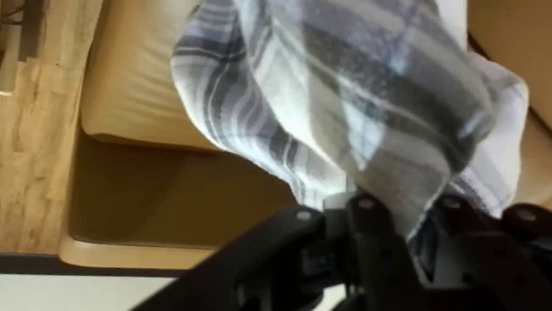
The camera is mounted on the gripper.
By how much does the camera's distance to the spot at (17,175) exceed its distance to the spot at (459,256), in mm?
1718 mm
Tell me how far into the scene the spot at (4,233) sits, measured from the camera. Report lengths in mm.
2126 mm
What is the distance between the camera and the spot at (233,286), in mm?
95 mm
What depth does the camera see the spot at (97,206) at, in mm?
927 mm
